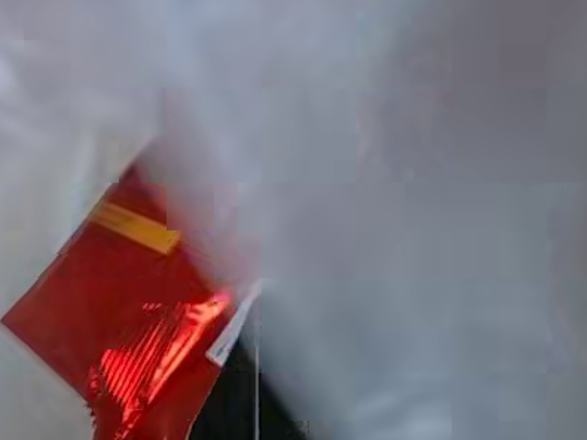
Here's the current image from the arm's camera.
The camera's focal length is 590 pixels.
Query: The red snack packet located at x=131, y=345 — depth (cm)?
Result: 9.9 cm, roughly.
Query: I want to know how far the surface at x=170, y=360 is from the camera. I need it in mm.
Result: Looks like 93 mm.
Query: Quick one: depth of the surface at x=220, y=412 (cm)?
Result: The depth is 7.1 cm.
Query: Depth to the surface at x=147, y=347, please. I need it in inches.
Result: 3.8 in, roughly.
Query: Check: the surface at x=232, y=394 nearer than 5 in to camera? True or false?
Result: True.
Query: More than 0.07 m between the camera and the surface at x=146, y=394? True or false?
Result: True.
